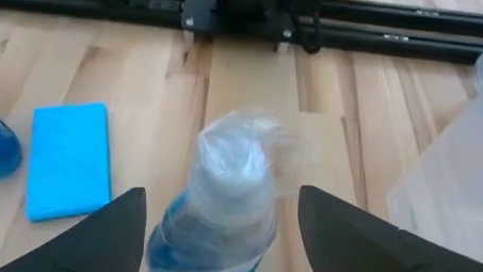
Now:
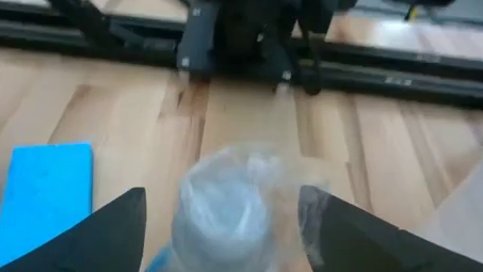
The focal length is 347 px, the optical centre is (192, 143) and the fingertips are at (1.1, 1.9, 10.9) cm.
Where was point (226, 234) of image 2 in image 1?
[233, 177]
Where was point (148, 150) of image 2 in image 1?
[158, 108]
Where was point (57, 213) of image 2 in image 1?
[78, 169]
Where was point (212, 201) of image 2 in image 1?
[223, 151]
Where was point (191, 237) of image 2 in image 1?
[205, 179]
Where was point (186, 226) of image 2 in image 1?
[201, 171]
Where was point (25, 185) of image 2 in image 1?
[47, 143]
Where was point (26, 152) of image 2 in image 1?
[45, 112]
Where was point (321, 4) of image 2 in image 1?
out of view
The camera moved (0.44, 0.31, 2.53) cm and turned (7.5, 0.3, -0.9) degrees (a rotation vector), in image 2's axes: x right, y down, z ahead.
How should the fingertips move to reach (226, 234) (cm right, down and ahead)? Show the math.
In image 1: (233, 177)
Lens distortion: small
Without the rotation = (233, 177) rotated by (-7.5, -0.3, 0.9) degrees = (231, 224)
Parallax in y = 224 − 234 = -10 px
Pixels from centre = 224 − 143 = 81 px
Depth = (focal length × move down − pixels from centre × move ahead) / parallax = (347 × 0.31 − 81 × 2.53) / (-10) = (107.57 − 204.93) / (-10) = -97.36 / (-10) = 9.7 cm
Right of the camera = (x − centre x) × depth / focal length = (226 − 192) × 9.7 / 347 = 1.0 cm
Down from the camera = (y − centre y) × depth / focal length = (234 − 143) × 9.7 / 347 = 2.5 cm
Offset = (right, down, depth) − fingertips = (1.0, 2.5, 9.7) − (1.1, 1.9, 10.9) = (-0.1, 0.6, -1.2) cm
Between the fingers? yes
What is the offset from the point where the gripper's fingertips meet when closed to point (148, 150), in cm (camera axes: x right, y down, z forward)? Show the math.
In image 1: (158, 108)
Lens distortion: small
Without the rotation = (158, 108) rotated by (-7.5, -0.3, 0.9) degrees = (157, 153)
Parallax in x = 157 − 148 = 9 px, too small to triangulate
Depth ≈ 31.1 cm
Right of the camera = (x − centre x) × depth / focal length = (148 − 192) × 31.1 / 347 = -3.9 cm
Down from the camera = (y − centre y) × depth / focal length = (150 − 143) × 31.1 / 347 = 0.6 cm
Offset = (right, down, depth) − fingertips = (-3.9, 0.6, 31.1) − (1.1, 1.9, 10.9) = (-5.0, -1.3, 20.2) cm
Between the fingers? no
